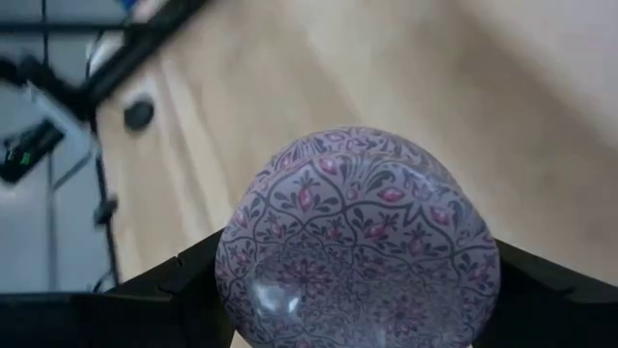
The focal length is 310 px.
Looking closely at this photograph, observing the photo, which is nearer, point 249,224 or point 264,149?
point 249,224

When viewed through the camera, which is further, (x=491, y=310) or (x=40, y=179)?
(x=40, y=179)

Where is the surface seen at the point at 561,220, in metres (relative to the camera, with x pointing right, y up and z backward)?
(0.205, -0.037, -0.255)

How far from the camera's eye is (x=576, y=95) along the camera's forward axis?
10.75 inches

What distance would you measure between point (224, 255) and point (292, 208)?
0.068 feet

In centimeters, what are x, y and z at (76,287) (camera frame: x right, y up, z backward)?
(-38.4, -18.1, -50.3)

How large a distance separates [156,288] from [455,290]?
6.0 centimetres

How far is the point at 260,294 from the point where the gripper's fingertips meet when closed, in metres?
0.046

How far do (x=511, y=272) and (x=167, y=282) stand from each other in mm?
73

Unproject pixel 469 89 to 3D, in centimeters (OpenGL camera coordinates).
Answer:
(16.0, 8.8, -31.5)

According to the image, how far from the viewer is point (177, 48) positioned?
0.556 meters

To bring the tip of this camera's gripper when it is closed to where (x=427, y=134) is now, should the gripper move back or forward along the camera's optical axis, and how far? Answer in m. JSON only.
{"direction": "forward", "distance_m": 0.213}

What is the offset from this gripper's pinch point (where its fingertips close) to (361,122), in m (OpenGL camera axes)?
(0.046, 0.080, -0.249)

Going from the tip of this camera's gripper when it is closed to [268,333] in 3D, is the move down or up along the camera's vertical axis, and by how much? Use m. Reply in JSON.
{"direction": "down", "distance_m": 0.018}

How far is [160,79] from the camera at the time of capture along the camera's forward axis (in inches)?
21.79

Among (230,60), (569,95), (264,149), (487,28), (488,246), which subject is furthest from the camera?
(230,60)

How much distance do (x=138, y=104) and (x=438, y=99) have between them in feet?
1.605

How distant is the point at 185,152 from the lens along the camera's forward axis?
1.559ft

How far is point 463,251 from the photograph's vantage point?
63 millimetres

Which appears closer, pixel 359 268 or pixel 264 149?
pixel 359 268

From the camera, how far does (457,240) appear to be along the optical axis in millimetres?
63

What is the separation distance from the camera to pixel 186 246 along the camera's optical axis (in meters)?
0.425

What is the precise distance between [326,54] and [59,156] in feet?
1.978

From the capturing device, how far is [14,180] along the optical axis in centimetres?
66.8

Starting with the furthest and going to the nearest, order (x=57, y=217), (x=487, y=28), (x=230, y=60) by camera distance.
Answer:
(x=57, y=217) → (x=230, y=60) → (x=487, y=28)

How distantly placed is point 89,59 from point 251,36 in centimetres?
42.4

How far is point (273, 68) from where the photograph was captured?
441 mm
